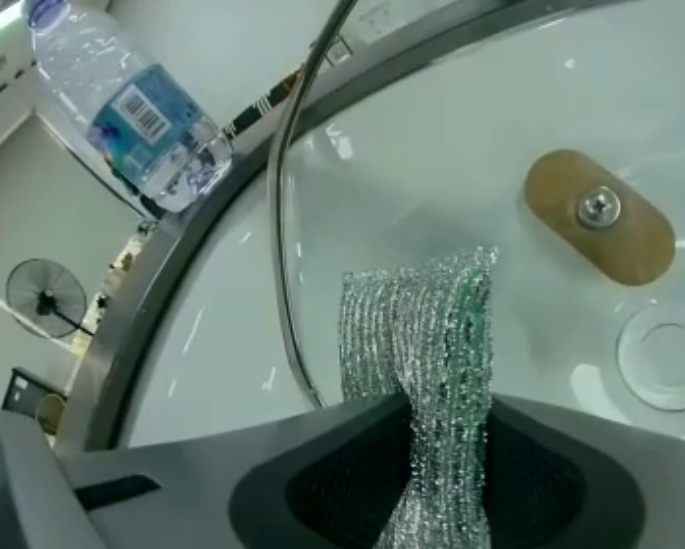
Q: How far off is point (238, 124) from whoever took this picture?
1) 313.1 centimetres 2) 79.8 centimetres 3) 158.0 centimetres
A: 1
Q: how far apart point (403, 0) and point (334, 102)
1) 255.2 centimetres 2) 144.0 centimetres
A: 1
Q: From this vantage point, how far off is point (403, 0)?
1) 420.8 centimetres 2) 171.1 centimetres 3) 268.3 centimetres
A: 2
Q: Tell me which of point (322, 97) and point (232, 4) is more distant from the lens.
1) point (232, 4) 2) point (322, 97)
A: 1
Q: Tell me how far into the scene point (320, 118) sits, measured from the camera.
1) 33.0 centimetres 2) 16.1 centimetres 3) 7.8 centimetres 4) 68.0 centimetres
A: 2
